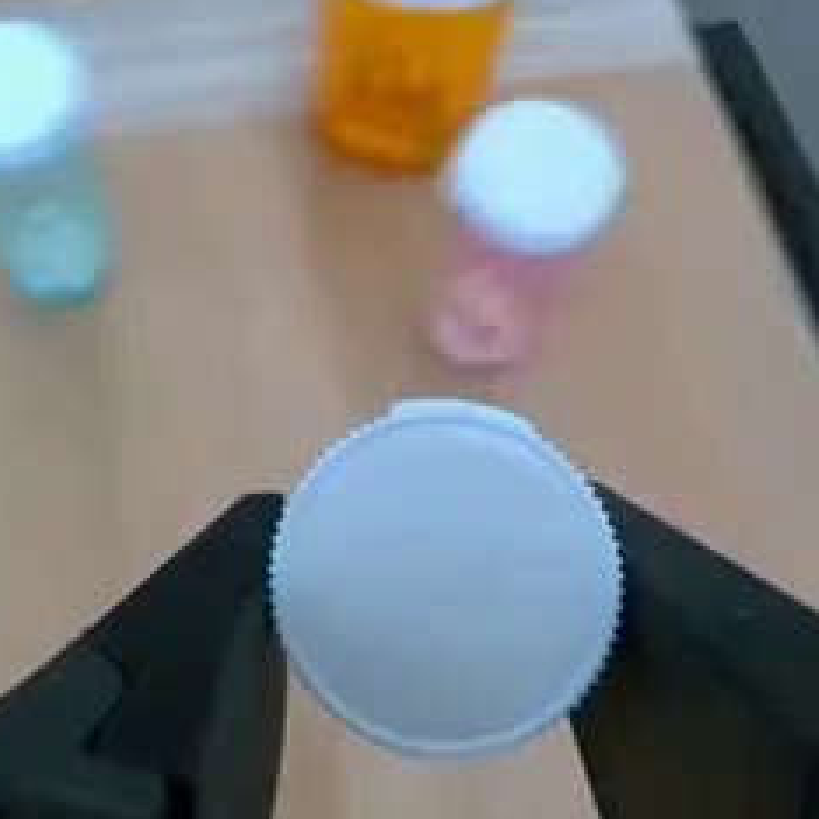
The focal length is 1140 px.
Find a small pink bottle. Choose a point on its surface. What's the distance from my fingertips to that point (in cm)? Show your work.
Where the fingertips would meet: at (413, 542), depth ~ 10.9 cm
Small pink bottle: at (537, 176), depth ~ 18.1 cm
Ahead = object depth - fingertip depth = 18.1 - 10.9 = 7.2 cm
Right of the fingertips ~ 2.7 cm
Down from the fingertips ~ -4.6 cm
Total distance = sqrt(ahead**2 + right**2 + down**2) = sqrt(7.2**2 + 2.7**2 + (-4.6)**2) = 9.0 cm
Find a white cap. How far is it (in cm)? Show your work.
Position in the image: (442, 568)
Edge pixels: (322, 457), (572, 707)
Size in the image = sqrt((572 - 322)**2 + (707 - 457)**2) = 354 px
Real size ~ 2.6 cm
Depth = focal length * real size / size in the image = 1140 * 2.6 / 354 = 8.4 cm
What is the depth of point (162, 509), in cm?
21.7
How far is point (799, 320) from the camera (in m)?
0.238
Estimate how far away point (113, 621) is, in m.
0.076
